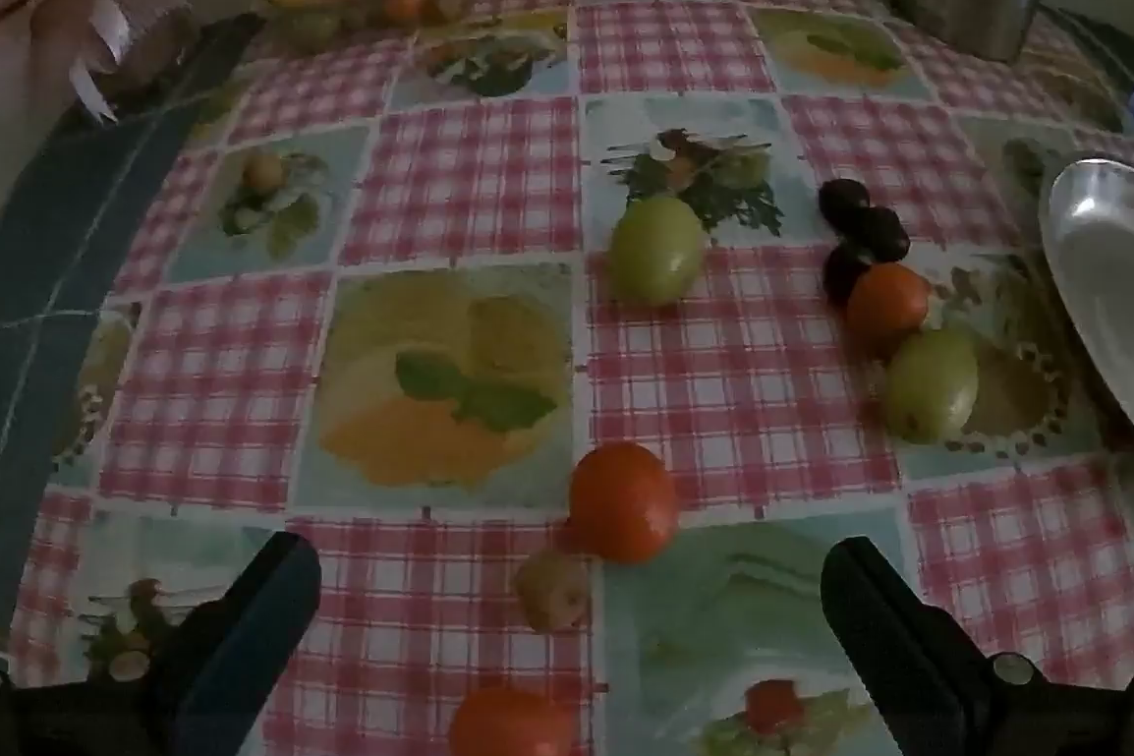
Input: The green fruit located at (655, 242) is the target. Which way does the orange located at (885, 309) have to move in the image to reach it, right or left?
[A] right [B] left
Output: [B]
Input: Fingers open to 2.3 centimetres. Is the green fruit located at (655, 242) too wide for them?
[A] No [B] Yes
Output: [B]
